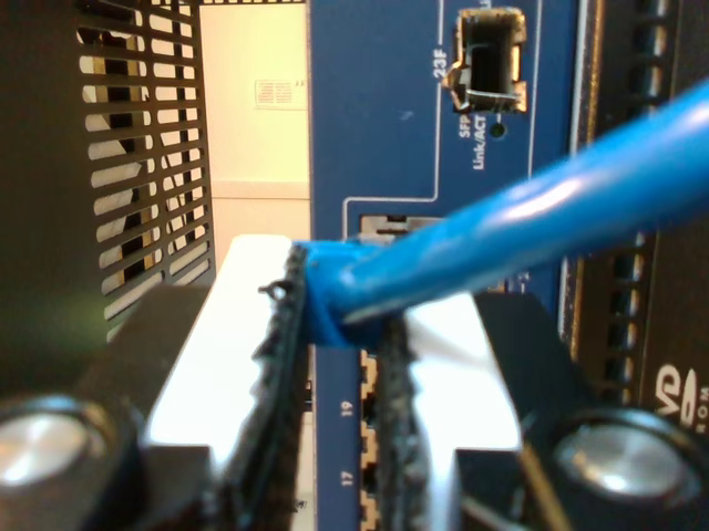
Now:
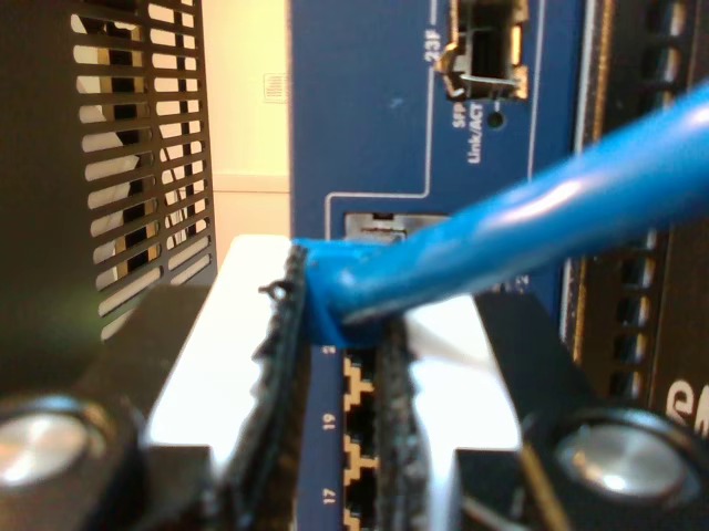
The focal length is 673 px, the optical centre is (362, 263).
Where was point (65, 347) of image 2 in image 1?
[73, 351]
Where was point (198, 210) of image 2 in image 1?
[197, 217]
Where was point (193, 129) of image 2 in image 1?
[191, 137]
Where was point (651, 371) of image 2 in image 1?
[642, 356]
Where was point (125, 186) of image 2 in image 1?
[128, 193]
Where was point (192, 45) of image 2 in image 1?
[190, 55]
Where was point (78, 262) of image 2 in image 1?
[81, 267]
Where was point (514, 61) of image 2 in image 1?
[514, 77]
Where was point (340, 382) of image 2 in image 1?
[357, 371]
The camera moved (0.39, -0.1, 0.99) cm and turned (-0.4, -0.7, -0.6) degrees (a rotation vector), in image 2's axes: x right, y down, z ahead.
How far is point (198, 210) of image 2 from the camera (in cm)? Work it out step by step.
Match in image 1: (197, 217)
Lens distortion: small
With the camera's turn undone = (197, 217) rotated by (0.4, 0.7, 0.6) degrees = (206, 211)
Disparity in x = 206 - 198 = 8 px, too small to triangulate
Depth by eye: about 49.9 cm
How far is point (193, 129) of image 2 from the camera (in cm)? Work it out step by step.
Match in image 1: (191, 137)
Lens distortion: small
With the camera's turn undone = (191, 137) rotated by (0.4, 0.7, 0.6) degrees = (201, 131)
Disparity in x = 201 - 193 = 8 px, too small to triangulate
Depth by eye: about 49.1 cm
